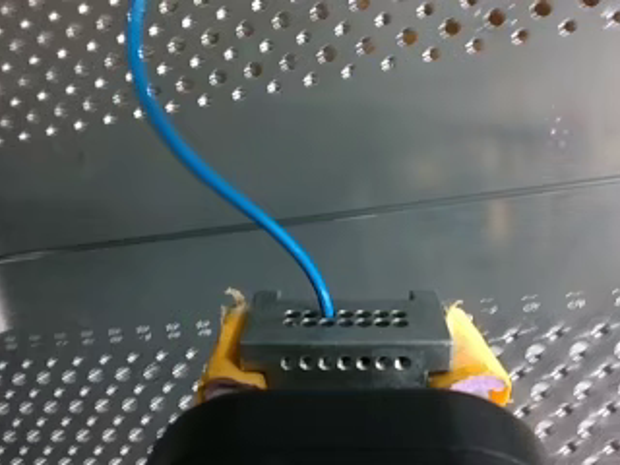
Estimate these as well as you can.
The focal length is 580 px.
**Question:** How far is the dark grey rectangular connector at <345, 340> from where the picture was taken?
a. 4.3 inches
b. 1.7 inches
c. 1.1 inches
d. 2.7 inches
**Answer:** a

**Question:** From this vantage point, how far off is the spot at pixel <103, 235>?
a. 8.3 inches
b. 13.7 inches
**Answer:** b

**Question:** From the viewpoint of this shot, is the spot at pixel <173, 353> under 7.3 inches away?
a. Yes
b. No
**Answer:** b

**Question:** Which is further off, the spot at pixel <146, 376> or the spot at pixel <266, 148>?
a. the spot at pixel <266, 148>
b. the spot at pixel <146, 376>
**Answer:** b

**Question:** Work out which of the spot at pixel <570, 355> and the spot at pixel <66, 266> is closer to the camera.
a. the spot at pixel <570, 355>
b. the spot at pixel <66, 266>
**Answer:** a

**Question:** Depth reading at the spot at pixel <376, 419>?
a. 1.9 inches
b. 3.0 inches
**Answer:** b

